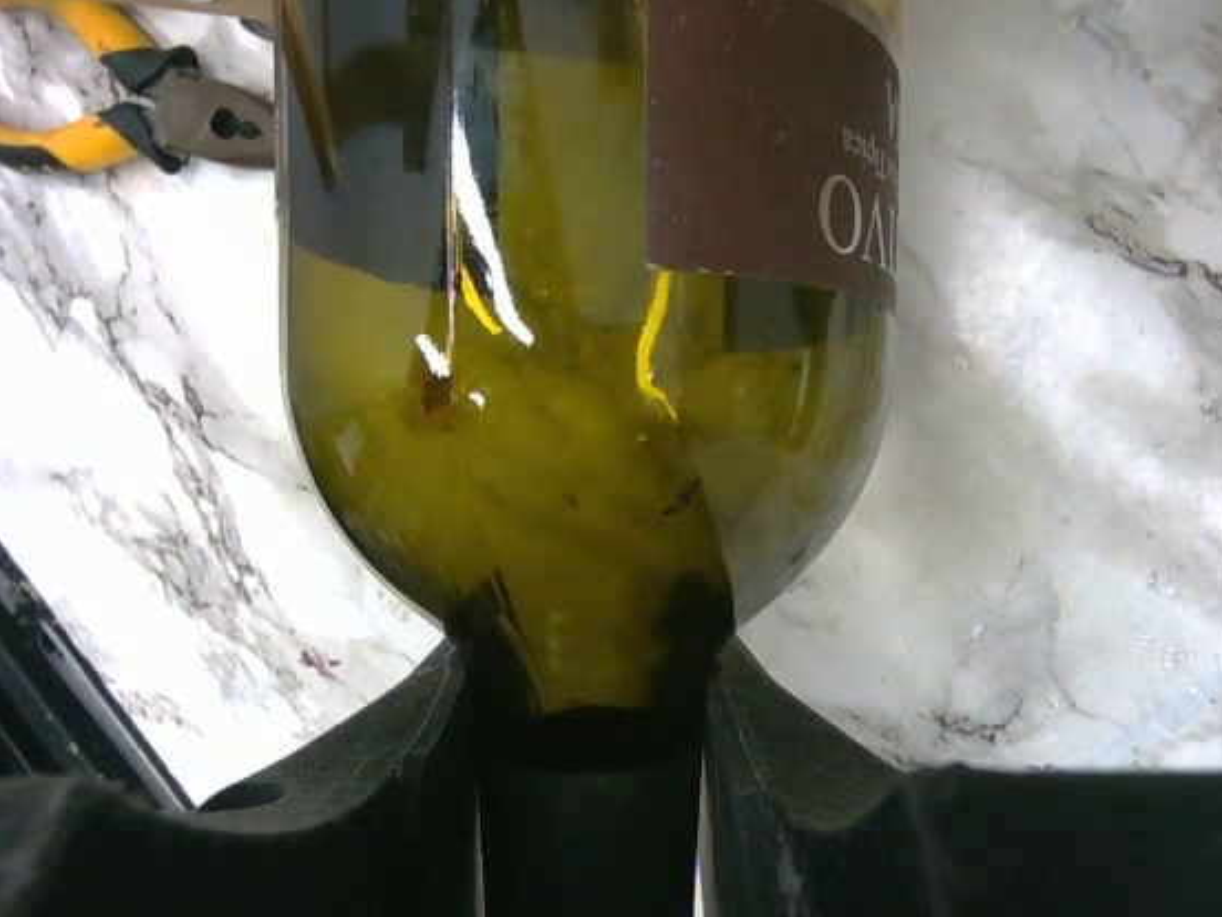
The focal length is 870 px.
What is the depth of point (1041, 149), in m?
0.174
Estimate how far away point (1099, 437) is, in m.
0.176
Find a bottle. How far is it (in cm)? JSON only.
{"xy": [592, 222], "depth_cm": 8.7}
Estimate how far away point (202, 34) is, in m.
0.245
